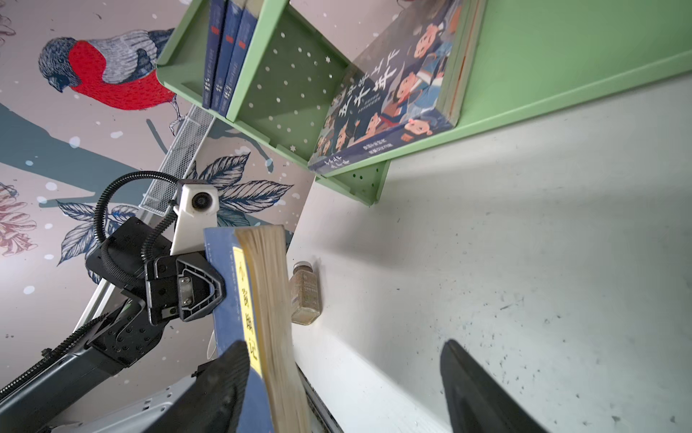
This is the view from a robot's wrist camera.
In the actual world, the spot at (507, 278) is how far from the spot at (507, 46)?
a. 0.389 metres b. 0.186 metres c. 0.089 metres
b
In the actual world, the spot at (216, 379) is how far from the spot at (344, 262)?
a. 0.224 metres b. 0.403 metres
b
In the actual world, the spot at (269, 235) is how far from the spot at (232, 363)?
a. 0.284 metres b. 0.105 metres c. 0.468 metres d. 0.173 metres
b
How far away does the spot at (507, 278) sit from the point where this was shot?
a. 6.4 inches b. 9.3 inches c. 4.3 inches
b
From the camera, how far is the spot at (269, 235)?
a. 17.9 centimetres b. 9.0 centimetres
a
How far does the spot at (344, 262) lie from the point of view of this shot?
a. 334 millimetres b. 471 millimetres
b
